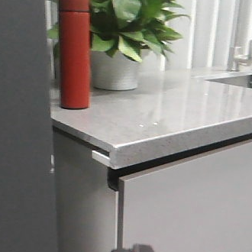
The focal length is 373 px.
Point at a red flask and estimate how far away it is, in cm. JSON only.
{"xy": [74, 50], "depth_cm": 83.0}
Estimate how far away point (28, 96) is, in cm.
48.1
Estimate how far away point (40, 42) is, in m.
0.466
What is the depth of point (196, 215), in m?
0.868
